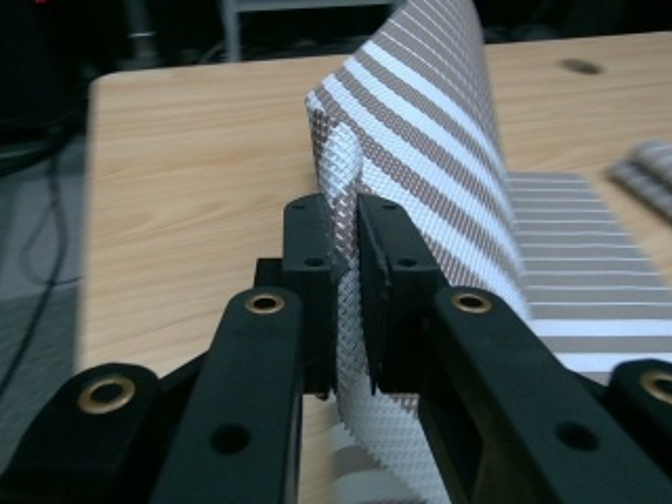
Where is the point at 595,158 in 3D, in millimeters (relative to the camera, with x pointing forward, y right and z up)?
(424, 235, 85)

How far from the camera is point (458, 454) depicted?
7.4cm

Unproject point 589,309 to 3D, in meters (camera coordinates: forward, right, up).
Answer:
(0.280, 0.152, -0.035)

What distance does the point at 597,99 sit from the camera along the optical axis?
1.719ft

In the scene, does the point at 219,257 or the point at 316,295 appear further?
the point at 219,257

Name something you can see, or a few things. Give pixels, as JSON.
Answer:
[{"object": "mat", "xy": [414, 116]}]

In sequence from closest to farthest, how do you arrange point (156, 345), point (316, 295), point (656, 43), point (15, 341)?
point (316, 295) → point (156, 345) → point (656, 43) → point (15, 341)

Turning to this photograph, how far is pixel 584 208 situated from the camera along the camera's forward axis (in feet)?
1.19

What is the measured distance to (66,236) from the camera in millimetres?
1260

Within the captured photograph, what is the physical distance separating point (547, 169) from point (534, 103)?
0.442ft

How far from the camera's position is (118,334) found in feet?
0.77

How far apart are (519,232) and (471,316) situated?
0.909 feet

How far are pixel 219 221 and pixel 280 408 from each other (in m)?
0.26

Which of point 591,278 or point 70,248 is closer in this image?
point 591,278

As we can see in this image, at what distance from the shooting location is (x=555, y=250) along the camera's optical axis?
0.32 meters

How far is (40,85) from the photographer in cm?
136.2

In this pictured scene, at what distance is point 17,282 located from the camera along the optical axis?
3.685 feet

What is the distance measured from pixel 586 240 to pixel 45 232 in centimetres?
137.3
